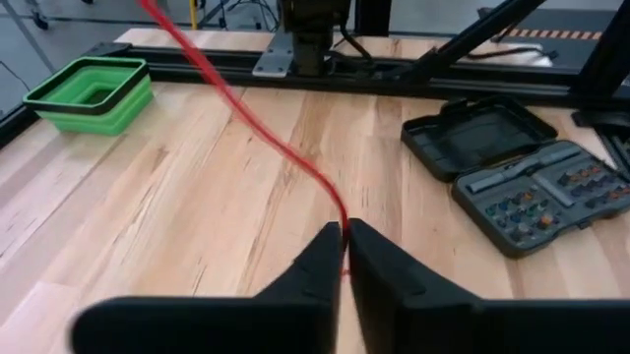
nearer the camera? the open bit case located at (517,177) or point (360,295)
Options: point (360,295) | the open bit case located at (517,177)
point (360,295)
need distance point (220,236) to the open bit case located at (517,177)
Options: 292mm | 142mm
292mm
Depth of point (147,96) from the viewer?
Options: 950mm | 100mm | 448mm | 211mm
448mm
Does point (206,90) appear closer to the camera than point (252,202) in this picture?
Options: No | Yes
No
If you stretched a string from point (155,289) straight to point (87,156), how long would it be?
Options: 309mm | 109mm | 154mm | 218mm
218mm
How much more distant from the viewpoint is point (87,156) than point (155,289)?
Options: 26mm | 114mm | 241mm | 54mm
114mm
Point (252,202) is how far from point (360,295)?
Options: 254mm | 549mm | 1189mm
254mm
